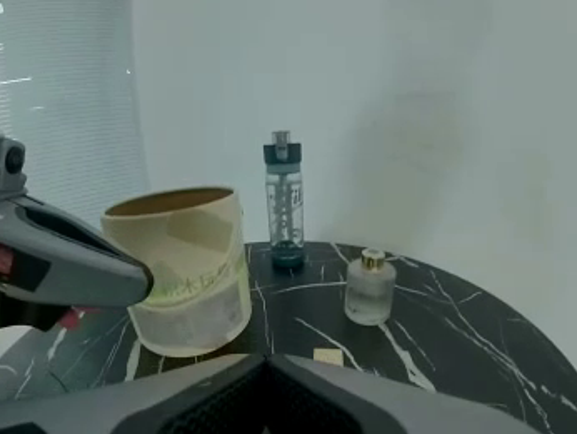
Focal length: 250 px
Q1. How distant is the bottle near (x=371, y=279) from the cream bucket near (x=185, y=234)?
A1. Close to 0.231 meters.

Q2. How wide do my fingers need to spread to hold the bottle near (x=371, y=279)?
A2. Probably around 0.064 meters.

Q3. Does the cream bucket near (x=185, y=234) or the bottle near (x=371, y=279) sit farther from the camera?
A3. The bottle is farther.

